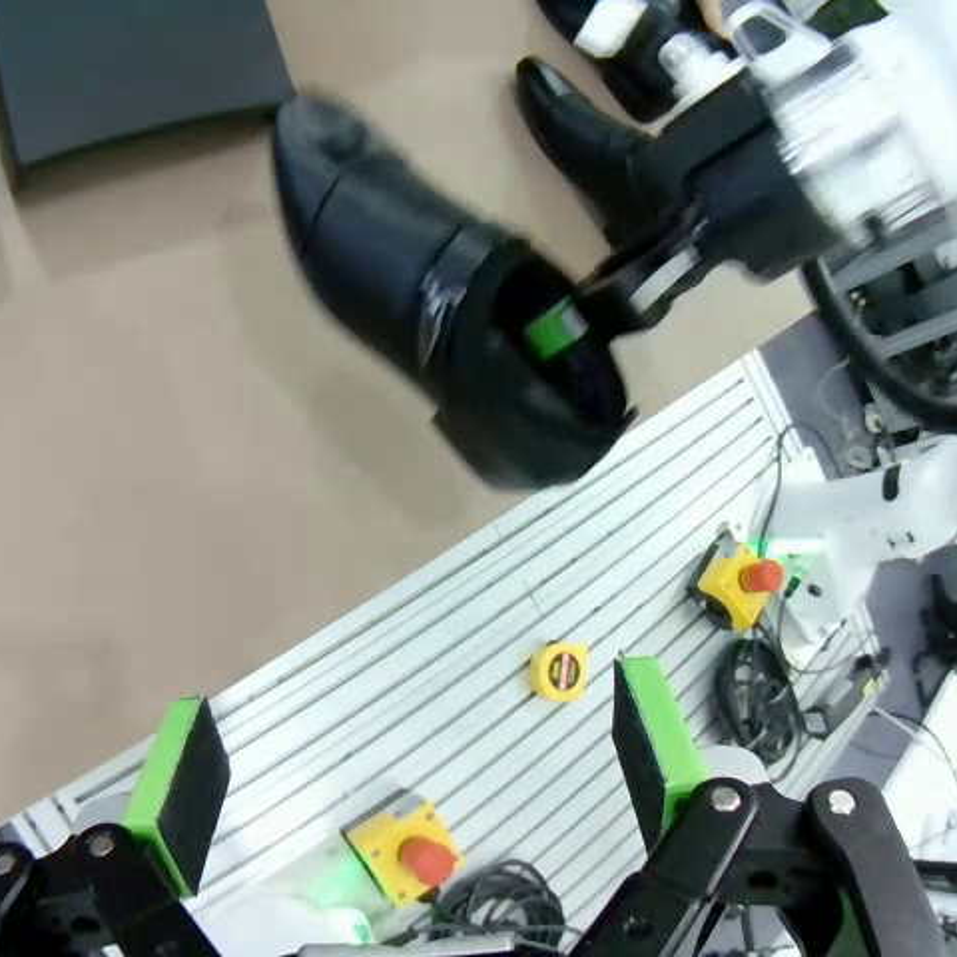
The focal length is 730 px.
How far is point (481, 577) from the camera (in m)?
0.71
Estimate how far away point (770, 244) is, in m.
0.28
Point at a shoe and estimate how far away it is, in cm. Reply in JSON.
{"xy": [435, 288], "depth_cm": 35.2}
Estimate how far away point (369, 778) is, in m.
0.63
